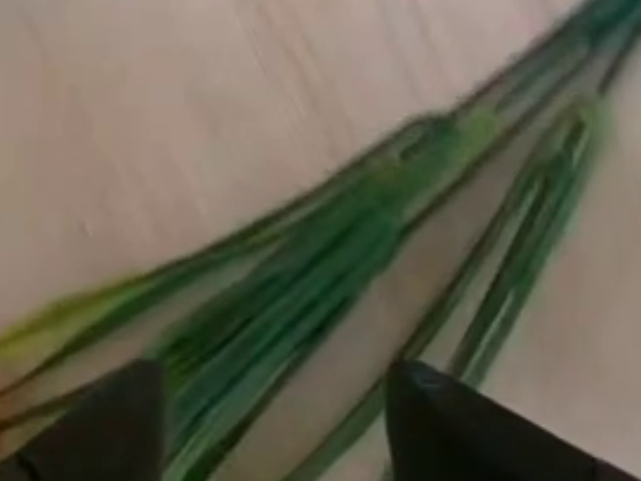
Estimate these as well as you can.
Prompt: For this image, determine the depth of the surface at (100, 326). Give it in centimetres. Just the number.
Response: 17.1

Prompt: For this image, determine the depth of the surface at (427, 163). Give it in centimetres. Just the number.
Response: 14.4

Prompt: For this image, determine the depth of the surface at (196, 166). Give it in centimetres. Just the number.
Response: 16.0

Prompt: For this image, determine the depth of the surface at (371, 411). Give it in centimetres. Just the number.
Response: 15.3

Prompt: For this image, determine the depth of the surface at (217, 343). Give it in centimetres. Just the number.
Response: 15.7

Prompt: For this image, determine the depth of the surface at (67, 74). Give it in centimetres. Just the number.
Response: 16.8

